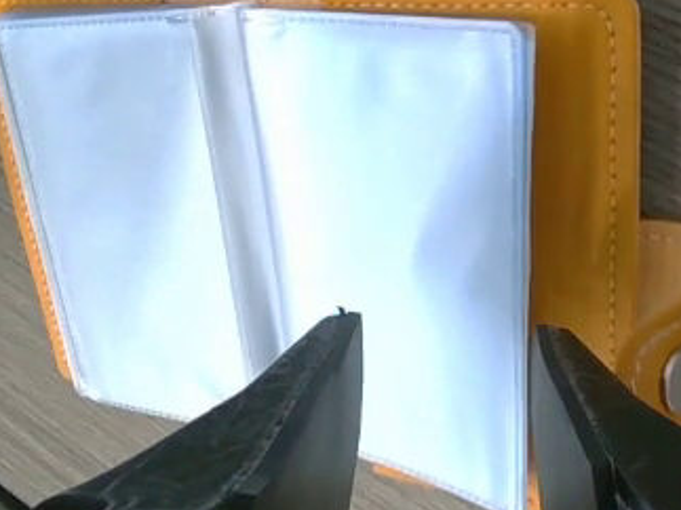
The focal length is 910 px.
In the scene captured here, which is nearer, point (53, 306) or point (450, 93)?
point (450, 93)

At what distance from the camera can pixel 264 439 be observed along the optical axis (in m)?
0.094

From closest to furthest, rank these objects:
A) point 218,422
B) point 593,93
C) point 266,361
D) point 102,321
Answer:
point 218,422, point 593,93, point 266,361, point 102,321

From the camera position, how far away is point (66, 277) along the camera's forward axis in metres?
0.227

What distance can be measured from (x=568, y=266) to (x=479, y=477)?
5.0 cm

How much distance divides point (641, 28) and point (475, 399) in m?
0.073

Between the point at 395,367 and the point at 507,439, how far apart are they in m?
0.026

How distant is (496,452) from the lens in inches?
6.68

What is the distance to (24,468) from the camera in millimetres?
298

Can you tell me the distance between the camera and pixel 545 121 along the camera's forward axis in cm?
14.3

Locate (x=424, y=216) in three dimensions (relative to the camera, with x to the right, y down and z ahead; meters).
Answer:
(0.015, -0.007, 0.161)

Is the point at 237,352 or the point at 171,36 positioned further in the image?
the point at 237,352

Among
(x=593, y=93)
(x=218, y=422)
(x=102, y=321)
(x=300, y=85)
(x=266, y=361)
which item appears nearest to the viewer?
(x=218, y=422)

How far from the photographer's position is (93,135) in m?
0.205

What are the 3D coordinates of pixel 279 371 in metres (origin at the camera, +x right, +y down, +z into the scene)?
(-0.007, 0.015, 0.118)

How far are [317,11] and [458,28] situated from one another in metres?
0.031

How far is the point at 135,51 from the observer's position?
18.9 centimetres

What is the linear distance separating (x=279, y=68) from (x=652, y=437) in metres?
0.105

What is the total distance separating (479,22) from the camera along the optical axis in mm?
142

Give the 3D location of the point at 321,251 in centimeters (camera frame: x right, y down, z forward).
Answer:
(-0.3, -0.1, 18.0)

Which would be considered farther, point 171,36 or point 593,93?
point 171,36

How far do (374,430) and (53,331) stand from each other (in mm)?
108

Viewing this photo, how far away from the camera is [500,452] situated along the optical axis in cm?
16.9
